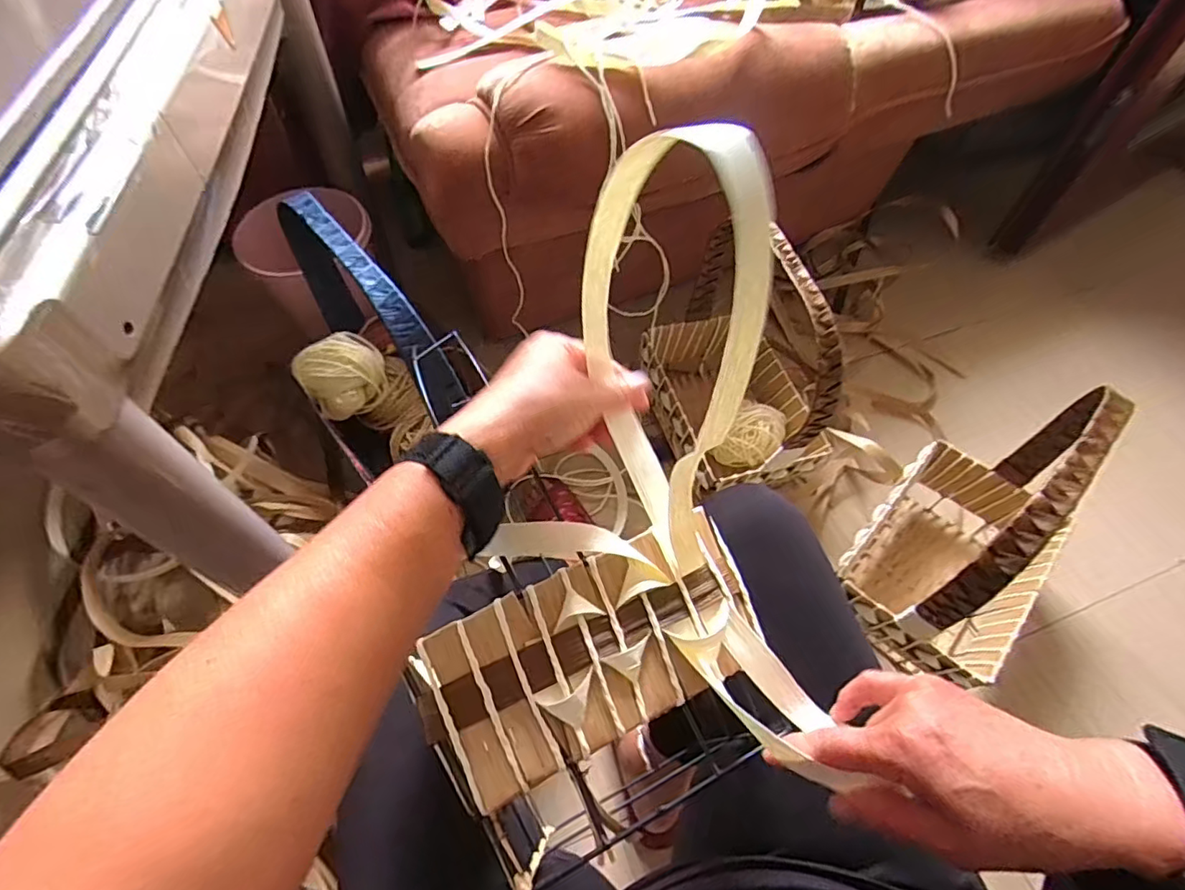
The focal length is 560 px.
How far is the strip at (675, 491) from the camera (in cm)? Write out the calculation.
Edge pixels: (683, 125), (782, 766)
Actual size ~ 38.0 cm
Size in the image = sqrt((782 - 683)**2 + (766 - 125)**2) = 649 px
Distance = focal length * actual size / size in the image = 560 * 38.0 / 649 = 32.8 cm
